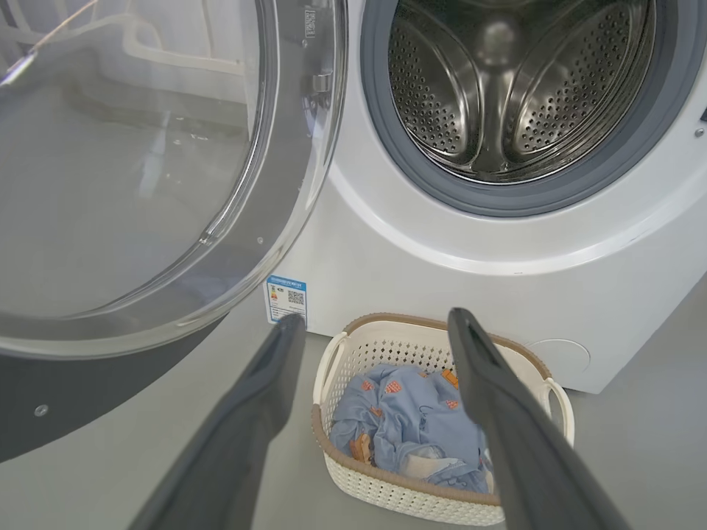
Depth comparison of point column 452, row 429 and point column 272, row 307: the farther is point column 272, row 307.
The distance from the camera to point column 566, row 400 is 39.2 centimetres.
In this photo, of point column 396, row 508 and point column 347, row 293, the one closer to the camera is point column 396, row 508.
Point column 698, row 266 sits 37.8 centimetres from the camera.
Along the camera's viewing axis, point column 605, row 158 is 35.8 centimetres out.
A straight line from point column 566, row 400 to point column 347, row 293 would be 30.8 centimetres long.
